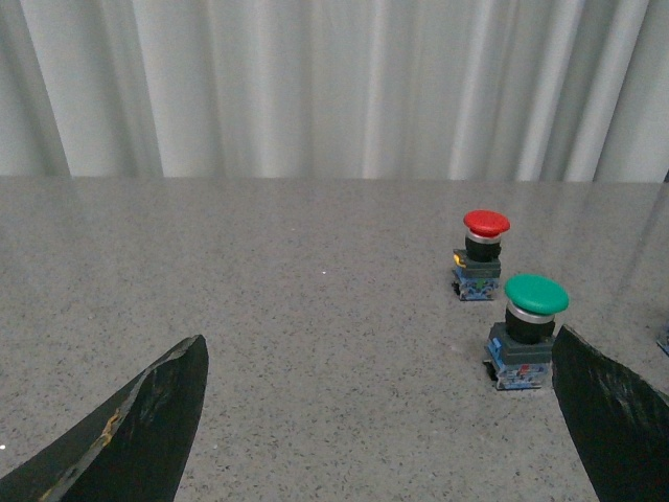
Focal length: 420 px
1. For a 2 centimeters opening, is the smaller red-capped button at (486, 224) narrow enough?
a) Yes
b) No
b) No
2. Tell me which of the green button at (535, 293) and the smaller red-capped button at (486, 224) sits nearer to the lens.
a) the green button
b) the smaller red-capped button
a) the green button
